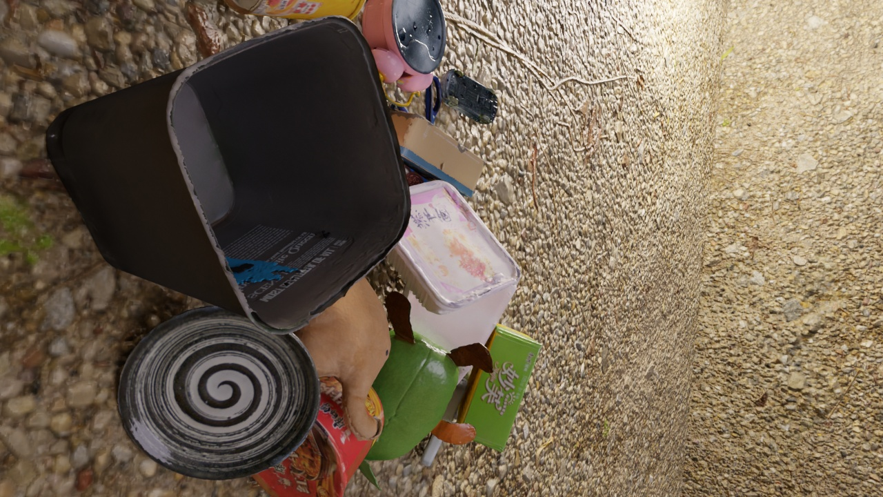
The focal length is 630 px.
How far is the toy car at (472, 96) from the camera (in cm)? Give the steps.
Edge pixels: (441, 80), (496, 113)
True size parallel to the image plane ≈ 9.9 cm
Size in the image = √((496 − 441)² + (113 − 80)²) = 64 px
Depth = focal length × true size / size in the image = 630 × 9.9 / 64 = 97.5 cm
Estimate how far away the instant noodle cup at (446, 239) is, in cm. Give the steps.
Edge pixels: (409, 186), (495, 291)
True size parallel to the image plane ≈ 16.3 cm
Size in the image = √((495 − 409)² + (291 − 186)²) = 136 px
Depth = focal length × true size / size in the image = 630 × 16.3 / 136 = 75.5 cm
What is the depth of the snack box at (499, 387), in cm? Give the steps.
Edge pixels: (517, 330), (476, 442)
True size parallel to the image plane ≈ 17.8 cm
Size in the image = √((517 − 476)² + (442 − 330)²) = 119 px
Depth = focal length × true size / size in the image = 630 × 17.8 / 119 = 94.2 cm
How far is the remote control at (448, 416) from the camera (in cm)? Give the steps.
Edge pixels: (467, 380), (422, 465)
True size parallel to the image plane ≈ 14.5 cm
Size in the image = √((467 − 422)² + (465 − 380)²) = 96 px
Depth = focal length × true size / size in the image = 630 × 14.5 / 96 = 95.2 cm
